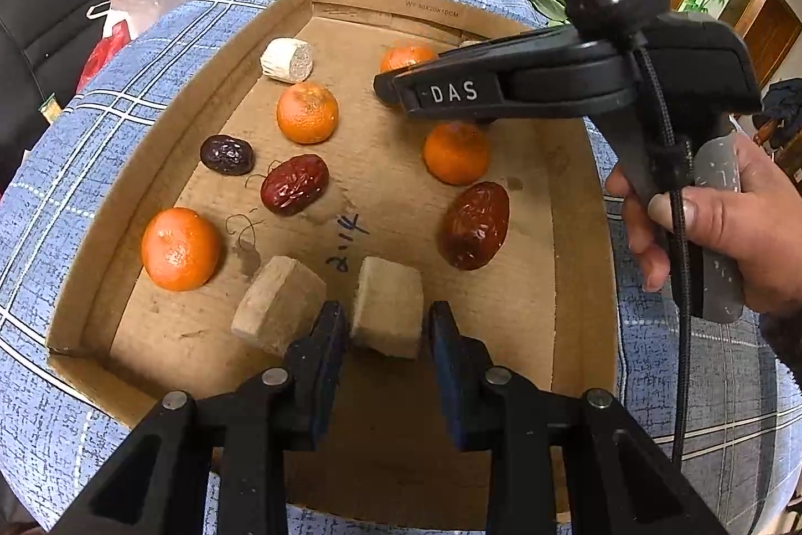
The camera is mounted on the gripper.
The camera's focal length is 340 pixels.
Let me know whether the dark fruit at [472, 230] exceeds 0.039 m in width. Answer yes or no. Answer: no
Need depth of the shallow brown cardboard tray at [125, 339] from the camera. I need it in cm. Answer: 10.7 cm
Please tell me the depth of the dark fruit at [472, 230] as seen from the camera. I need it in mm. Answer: 132 mm
